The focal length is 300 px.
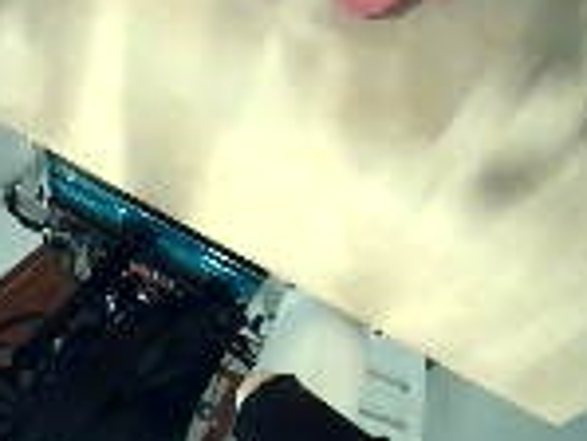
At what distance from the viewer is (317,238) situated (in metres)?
0.21

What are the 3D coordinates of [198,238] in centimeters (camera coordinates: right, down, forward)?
(-10.0, 1.9, 30.4)

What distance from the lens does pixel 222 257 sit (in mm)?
307

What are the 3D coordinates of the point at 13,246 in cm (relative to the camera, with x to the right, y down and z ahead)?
(-159.2, 13.3, 122.2)

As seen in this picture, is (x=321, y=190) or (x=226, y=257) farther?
(x=226, y=257)

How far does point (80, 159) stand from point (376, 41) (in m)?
0.25

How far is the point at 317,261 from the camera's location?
22.0cm

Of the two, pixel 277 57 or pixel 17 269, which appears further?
pixel 17 269

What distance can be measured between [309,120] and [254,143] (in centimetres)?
3.8

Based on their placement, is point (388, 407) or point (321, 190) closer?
point (321, 190)

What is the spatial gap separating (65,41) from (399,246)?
29.0 centimetres

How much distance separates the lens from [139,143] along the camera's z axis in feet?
0.66

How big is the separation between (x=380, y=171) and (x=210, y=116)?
109 millimetres

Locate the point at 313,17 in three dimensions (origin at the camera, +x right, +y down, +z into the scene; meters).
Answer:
(0.015, -0.104, 0.139)

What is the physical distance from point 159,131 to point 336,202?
133mm

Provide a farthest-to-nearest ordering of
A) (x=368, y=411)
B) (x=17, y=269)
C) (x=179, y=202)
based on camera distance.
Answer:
(x=17, y=269) → (x=368, y=411) → (x=179, y=202)

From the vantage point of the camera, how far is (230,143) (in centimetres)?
18.7

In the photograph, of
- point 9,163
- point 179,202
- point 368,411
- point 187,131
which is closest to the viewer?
point 187,131

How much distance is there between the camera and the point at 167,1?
144 millimetres

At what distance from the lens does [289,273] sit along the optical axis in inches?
9.18

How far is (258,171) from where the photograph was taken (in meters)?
0.19

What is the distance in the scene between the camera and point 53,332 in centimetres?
20.6

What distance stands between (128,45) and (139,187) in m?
0.11
